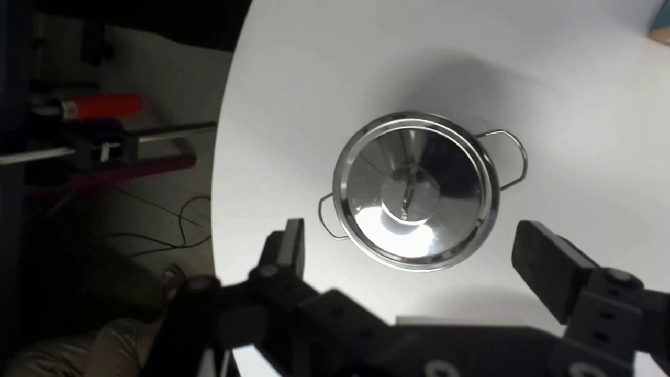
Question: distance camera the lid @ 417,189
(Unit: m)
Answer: It's about 0.226 m away.

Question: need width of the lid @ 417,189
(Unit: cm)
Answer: It's about 9.6 cm across.

